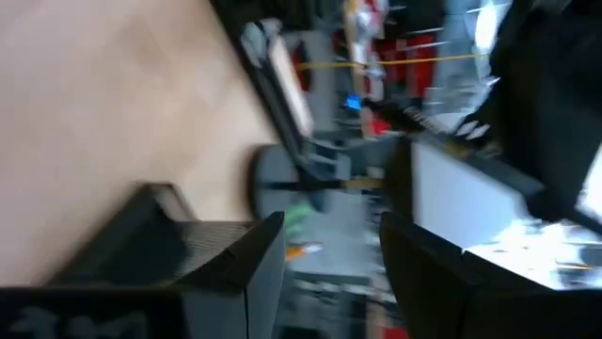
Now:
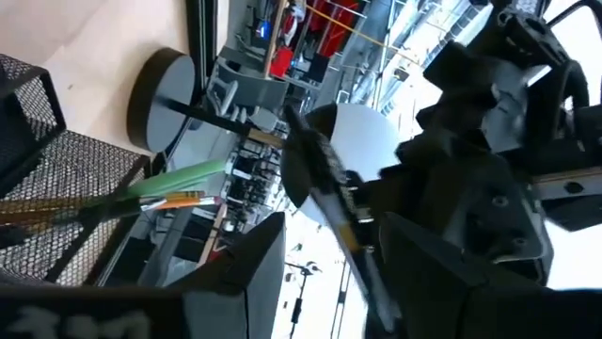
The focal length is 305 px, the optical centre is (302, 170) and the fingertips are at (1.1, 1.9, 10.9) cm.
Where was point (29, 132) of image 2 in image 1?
[177, 231]
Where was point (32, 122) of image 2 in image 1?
[177, 224]
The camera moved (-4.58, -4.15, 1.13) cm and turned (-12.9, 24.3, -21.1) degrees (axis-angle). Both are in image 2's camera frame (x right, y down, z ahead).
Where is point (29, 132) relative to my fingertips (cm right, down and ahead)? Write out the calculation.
Same point in image 1: (177, 231)
Lens distortion: small
With the camera's turn undone = (177, 231) rotated by (12.9, -24.3, 21.1) degrees = (-23, 75)
Disparity in y = 75 - 132 = -57 px
Pixels from centre = 75 - 170 = -95 px
Depth = (focal length * move down - pixels from centre * move ahead) / disparity = (305 * (-4.15) - (-95) * 1.13) / (-57) = (-1265.75 - (-107.35)) / (-57) = -1158.4 / (-57) = 20.3 cm
Right of the camera: about -18.4 cm
Down from the camera: about -2.6 cm
From the fingertips = (right, down, depth) - fingertips = (-18.4, -2.6, 20.3) - (1.1, 1.9, 10.9) = (-19.5, -4.5, 9.4) cm
Between the fingers? no
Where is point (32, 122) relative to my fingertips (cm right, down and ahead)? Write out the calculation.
Same point in image 1: (177, 224)
Lens distortion: small
With the camera's turn undone = (177, 224) rotated by (12.9, -24.3, 21.1) degrees = (-21, 66)
Disparity in y = 66 - 122 = -56 px
Pixels from centre = 66 - 170 = -104 px
Depth = (focal length * move down - pixels from centre * move ahead) / disparity = (305 * (-4.15) - (-104) * 1.13) / (-56) = (-1265.75 - (-117.52)) / (-56) = -1148.23 / (-56) = 20.5 cm
Right of the camera: about -18.4 cm
Down from the camera: about -3.2 cm
From the fingertips = (right, down, depth) - fingertips = (-18.4, -3.2, 20.5) - (1.1, 1.9, 10.9) = (-19.5, -5.1, 9.6) cm
Between the fingers? no
